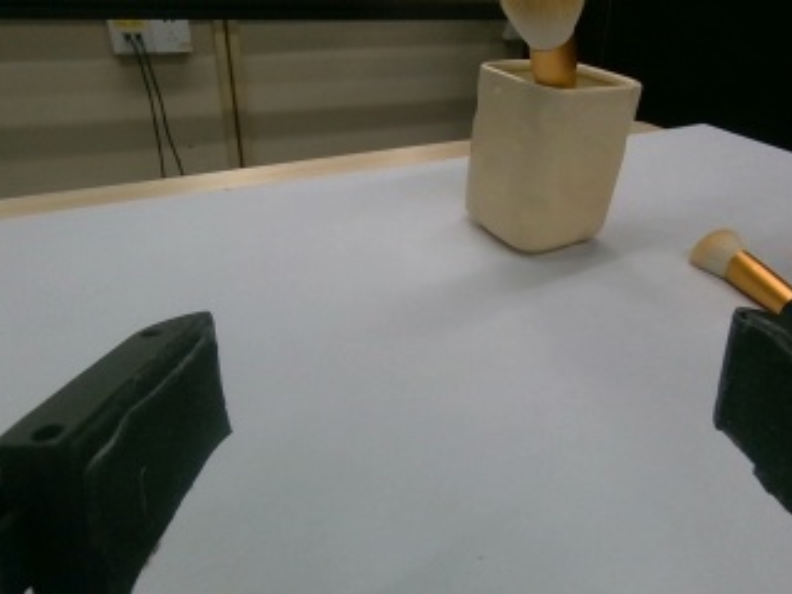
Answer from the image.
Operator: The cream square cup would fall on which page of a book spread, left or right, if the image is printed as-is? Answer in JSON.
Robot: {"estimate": "right"}
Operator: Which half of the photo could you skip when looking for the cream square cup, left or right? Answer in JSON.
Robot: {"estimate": "left"}
